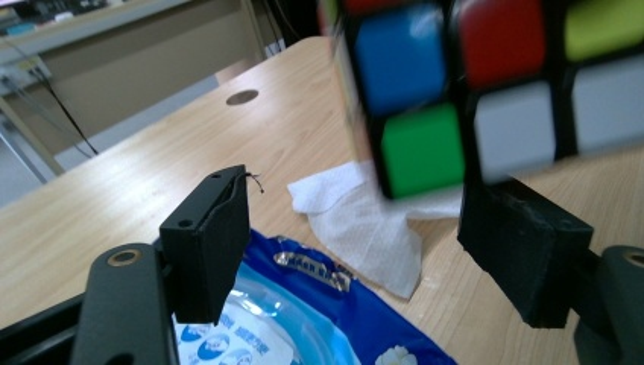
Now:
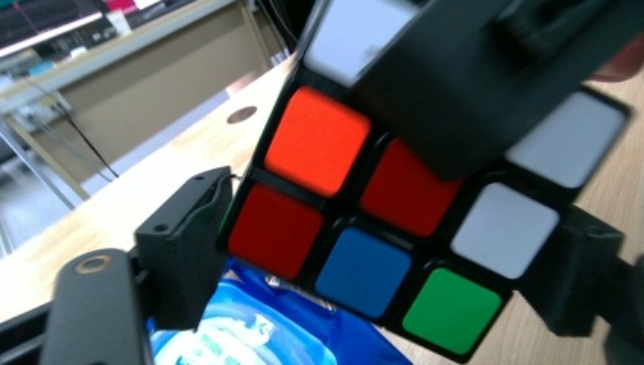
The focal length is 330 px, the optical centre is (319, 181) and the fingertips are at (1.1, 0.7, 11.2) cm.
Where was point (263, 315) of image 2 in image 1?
[272, 292]
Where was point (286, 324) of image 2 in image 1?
[295, 302]
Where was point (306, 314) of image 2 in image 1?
[315, 294]
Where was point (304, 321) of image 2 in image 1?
[313, 301]
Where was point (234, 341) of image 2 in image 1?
[244, 313]
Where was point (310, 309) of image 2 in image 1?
[319, 289]
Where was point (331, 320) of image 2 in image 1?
[341, 300]
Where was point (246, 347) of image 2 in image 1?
[257, 319]
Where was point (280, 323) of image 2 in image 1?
[289, 300]
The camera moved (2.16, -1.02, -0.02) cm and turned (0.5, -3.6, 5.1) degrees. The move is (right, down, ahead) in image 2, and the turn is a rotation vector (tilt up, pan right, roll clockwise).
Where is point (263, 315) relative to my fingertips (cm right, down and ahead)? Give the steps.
Match in image 1: (272, 292)
Lens distortion: small
Without the rotation = (272, 292) rotated by (-0.5, 3.6, -5.1) degrees = (303, 297)
Parallax in x = 303 − 263 = 40 px
Pixels from centre = 303 − 319 = -16 px
Depth = (focal length × move right − pixels from centre × move ahead) ÷ parallax = (330 × 2.16 − (-16) × (-0.02)) ÷ 40 = (712.8 − 0.32) ÷ 40 = 712.48 ÷ 40 = 17.8 cm
Right of the camera = (x − centre x) × depth ÷ focal length = (263 − 319) × 17.8 ÷ 330 = -3.0 cm
Down from the camera = (y − centre y) × depth ÷ focal length = (315 − 181) × 17.8 ÷ 330 = 7.2 cm
From the fingertips = (right, down, depth) − fingertips = (-3.0, 7.2, 17.8) − (1.1, 0.7, 11.2) = (-4.1, 6.5, 6.6) cm
Would closing now pinch that exact spot? no
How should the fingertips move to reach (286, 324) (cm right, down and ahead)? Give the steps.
Match in image 1: (295, 302)
Lens distortion: small
Without the rotation = (295, 302) rotated by (-0.5, 3.6, -5.1) degrees = (327, 306)
Parallax in x = 327 − 286 = 41 px
Pixels from centre = 327 − 319 = 8 px
Depth = (focal length × move right − pixels from centre × move ahead) ÷ parallax = (330 × 2.16 − 8 × (-0.02)) ÷ 41 = (712.8 − (-0.16)) ÷ 41 = 712.96 ÷ 41 = 17.4 cm
Right of the camera = (x − centre x) × depth ÷ focal length = (286 − 319) × 17.4 ÷ 330 = -1.7 cm
Down from the camera = (y − centre y) × depth ÷ focal length = (324 − 181) × 17.4 ÷ 330 = 7.5 cm
From the fingertips = (right, down, depth) − fingertips = (-1.7, 7.5, 17.4) − (1.1, 0.7, 11.2) = (-2.8, 6.8, 6.2) cm
Would closing now pinch that exact spot? no
